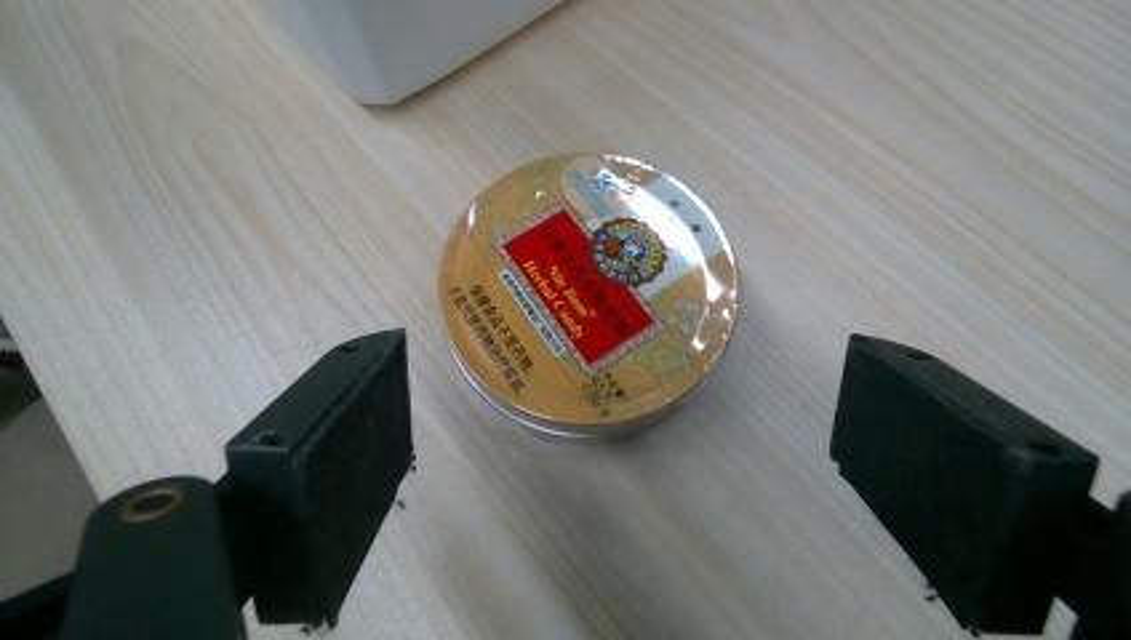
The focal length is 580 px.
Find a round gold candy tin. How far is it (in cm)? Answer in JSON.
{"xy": [590, 273], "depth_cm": 13.7}
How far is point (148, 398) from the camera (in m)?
0.15
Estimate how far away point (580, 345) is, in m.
0.13
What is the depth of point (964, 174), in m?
0.17
